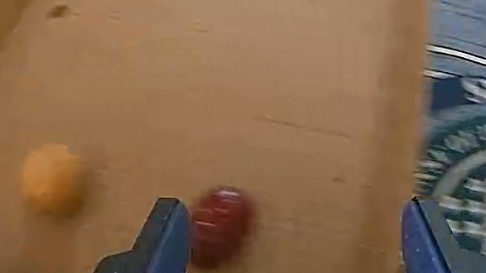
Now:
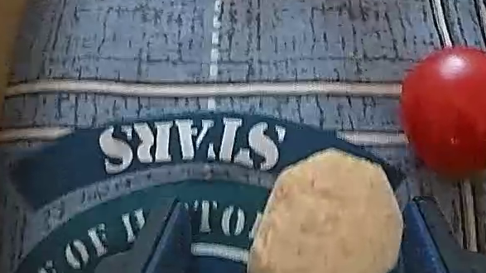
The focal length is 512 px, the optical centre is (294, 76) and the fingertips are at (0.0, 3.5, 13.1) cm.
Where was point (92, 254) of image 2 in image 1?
[462, 144]
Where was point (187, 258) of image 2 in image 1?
out of view
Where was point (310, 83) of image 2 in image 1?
out of view
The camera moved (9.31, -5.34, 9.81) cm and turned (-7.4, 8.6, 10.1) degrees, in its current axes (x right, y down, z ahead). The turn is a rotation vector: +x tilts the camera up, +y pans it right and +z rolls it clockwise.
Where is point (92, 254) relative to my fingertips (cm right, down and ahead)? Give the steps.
Match in image 1: (462, 144)
Lens distortion: too large to triangulate
Depth by eye ≈ 11.7 cm
Right of the camera ≈ -5.1 cm
Down from the camera ≈ 4.5 cm
Offset = (right, down, depth) - fingertips = (-5.1, 4.5, 11.7) - (0.0, 3.5, 13.1) = (-5.1, 1.0, -1.4) cm
Between the fingers? no
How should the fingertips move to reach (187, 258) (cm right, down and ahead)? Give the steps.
Match in image 1: out of view, so can't triangulate
Depth by eye ≈ 11.3 cm
Right of the camera ≈ -2.5 cm
Down from the camera ≈ 4.3 cm
Offset = (right, down, depth) - fingertips = (-2.5, 4.3, 11.3) - (0.0, 3.5, 13.1) = (-2.5, 0.8, -1.8) cm
Between the fingers? maybe
